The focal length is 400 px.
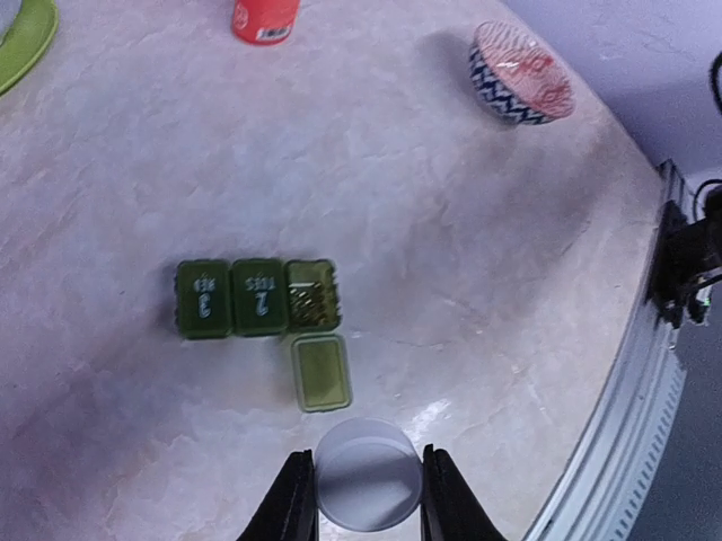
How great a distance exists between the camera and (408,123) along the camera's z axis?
310 millimetres

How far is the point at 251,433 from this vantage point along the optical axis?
202mm

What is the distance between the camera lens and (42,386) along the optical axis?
166 mm

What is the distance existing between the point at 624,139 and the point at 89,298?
620 millimetres

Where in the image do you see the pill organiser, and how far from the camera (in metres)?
[258,299], 0.202 metres

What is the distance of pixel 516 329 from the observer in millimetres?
283

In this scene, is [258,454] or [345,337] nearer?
[258,454]

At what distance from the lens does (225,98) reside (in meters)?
0.260

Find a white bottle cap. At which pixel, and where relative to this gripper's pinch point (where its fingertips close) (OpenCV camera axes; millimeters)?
[367,503], offset (0, 5, -9)

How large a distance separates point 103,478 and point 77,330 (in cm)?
8.4

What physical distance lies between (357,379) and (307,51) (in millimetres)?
263

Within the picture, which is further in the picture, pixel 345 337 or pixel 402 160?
pixel 402 160

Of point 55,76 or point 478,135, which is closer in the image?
point 55,76

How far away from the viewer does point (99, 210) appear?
20.7cm

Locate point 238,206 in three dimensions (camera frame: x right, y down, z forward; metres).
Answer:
(-0.077, -0.040, 0.239)

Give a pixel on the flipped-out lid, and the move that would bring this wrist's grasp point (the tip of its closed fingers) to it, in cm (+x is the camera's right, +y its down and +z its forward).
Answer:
(322, 372), offset (-2.3, 0.3, 11.3)

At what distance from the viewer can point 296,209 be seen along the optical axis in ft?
0.828

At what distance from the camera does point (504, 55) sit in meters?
0.353

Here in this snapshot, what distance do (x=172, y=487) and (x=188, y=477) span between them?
12 millimetres

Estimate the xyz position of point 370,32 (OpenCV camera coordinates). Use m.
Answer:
(0.008, -0.229, 0.335)
